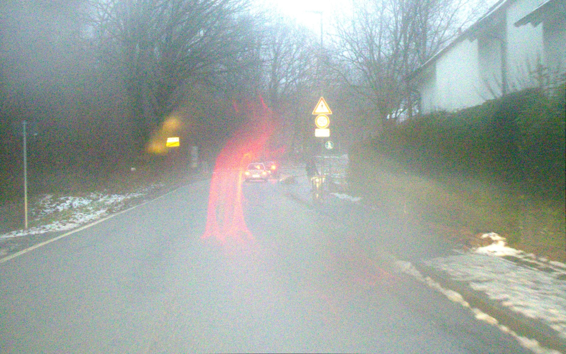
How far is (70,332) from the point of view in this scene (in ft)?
29.9

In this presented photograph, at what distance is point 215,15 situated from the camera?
6701 cm

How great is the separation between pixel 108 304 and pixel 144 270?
357cm

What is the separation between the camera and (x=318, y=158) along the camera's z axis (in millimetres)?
43056

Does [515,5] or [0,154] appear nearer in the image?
[515,5]

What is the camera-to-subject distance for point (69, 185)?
137 feet

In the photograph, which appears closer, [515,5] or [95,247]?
[95,247]

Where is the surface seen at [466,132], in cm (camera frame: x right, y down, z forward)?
(318, -69, 1733)

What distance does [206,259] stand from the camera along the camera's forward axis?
16159 millimetres

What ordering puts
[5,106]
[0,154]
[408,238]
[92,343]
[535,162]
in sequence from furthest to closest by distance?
[0,154] → [5,106] → [408,238] → [535,162] → [92,343]

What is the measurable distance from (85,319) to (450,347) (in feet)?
11.9

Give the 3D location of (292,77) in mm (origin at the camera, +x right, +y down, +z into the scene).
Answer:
(504, -4050, 42939)

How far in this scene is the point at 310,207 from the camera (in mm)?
43084

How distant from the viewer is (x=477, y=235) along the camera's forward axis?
1720 cm

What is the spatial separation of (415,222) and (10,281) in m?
11.5

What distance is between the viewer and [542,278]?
11784 mm

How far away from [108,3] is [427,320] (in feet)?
142

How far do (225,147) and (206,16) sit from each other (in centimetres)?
876

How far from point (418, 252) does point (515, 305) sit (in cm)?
582

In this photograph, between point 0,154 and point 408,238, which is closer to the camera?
point 408,238

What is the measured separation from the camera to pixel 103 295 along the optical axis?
1164 cm

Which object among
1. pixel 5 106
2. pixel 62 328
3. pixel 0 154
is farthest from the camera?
pixel 0 154

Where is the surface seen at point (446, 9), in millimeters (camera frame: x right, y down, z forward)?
(7599, -7475, 46513)
